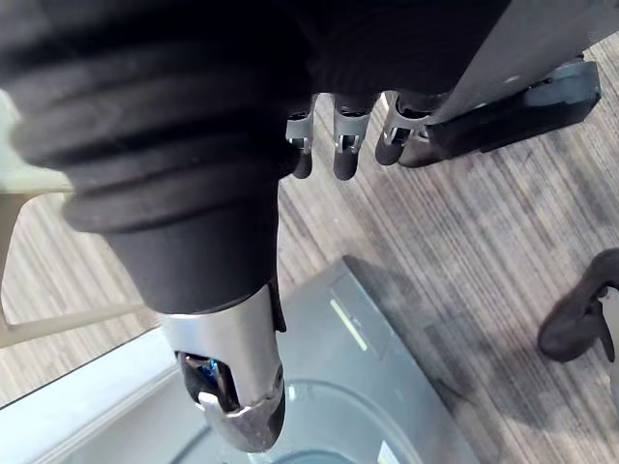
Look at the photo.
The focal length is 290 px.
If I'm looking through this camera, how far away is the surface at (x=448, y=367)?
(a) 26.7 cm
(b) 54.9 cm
(b) 54.9 cm
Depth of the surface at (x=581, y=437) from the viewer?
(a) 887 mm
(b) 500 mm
(b) 500 mm
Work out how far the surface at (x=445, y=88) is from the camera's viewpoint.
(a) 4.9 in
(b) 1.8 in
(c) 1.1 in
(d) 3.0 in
(d) 3.0 in
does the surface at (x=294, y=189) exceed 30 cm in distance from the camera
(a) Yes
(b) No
(a) Yes
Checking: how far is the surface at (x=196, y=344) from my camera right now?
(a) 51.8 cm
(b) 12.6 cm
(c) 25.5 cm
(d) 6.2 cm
(d) 6.2 cm
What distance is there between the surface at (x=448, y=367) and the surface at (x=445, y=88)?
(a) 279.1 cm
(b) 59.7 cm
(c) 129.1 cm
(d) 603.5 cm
(b) 59.7 cm
